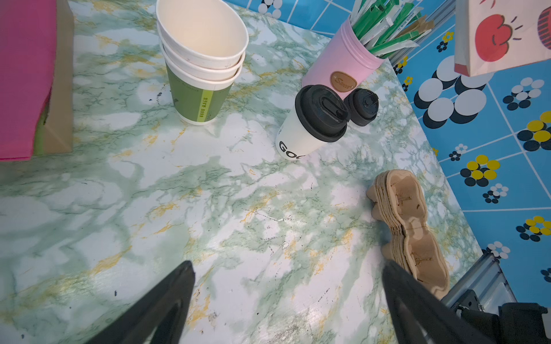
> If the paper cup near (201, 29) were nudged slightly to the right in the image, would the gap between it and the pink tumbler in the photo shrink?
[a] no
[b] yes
b
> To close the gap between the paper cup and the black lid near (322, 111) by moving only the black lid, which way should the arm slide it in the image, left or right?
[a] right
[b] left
b
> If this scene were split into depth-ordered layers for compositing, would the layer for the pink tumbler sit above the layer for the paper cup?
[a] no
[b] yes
a
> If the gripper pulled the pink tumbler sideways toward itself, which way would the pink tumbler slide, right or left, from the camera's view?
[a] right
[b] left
b
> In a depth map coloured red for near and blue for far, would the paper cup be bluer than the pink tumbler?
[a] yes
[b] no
b
